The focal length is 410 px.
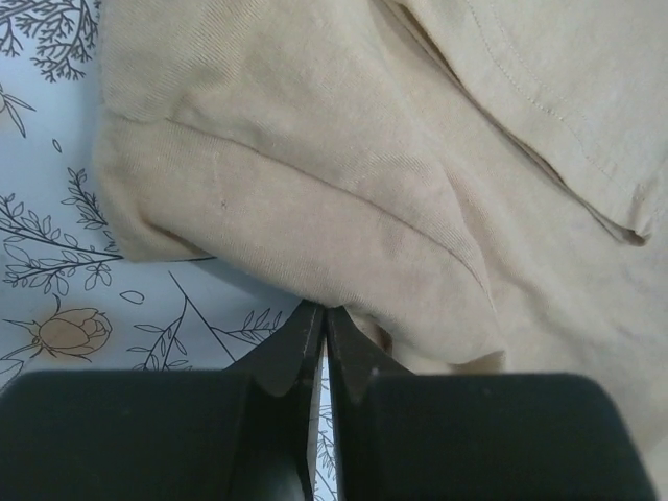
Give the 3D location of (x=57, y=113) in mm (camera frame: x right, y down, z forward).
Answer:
(-71, -37, 107)

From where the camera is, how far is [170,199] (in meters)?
0.108

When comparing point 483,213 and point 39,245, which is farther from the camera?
point 483,213

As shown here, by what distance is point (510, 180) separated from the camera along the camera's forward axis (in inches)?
6.40

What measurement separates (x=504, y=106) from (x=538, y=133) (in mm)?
19

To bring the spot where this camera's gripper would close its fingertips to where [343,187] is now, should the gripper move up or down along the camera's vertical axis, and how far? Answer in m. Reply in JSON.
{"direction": "up", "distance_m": 0.037}

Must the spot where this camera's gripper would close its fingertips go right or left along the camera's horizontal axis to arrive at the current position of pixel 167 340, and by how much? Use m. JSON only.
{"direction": "left", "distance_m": 0.051}

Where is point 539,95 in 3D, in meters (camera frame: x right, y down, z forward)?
(0.080, -0.060, 0.152)

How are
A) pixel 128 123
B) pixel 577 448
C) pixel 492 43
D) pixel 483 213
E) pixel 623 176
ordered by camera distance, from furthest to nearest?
pixel 623 176
pixel 483 213
pixel 492 43
pixel 128 123
pixel 577 448

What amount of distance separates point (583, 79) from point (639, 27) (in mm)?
35

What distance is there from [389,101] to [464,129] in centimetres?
4.8

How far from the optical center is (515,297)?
0.598 feet

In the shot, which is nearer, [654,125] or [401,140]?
[401,140]

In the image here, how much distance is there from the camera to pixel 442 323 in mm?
133

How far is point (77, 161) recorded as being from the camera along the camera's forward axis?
0.367 ft

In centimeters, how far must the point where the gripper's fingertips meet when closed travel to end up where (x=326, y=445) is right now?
6.8

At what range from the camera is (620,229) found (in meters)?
0.195

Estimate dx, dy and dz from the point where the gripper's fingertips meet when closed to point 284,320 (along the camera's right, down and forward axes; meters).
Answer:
(-0.014, 0.006, 0.000)

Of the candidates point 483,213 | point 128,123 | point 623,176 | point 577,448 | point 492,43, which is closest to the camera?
point 577,448

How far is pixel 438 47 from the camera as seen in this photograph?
129 millimetres

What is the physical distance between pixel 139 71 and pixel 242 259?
5.3 cm

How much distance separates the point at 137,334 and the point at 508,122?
0.150 metres

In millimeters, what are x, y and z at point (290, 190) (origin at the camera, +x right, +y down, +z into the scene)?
(-10, -18, 116)

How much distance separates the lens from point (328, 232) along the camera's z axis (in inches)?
4.68

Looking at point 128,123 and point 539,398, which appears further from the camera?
point 128,123

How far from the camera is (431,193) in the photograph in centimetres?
12.2
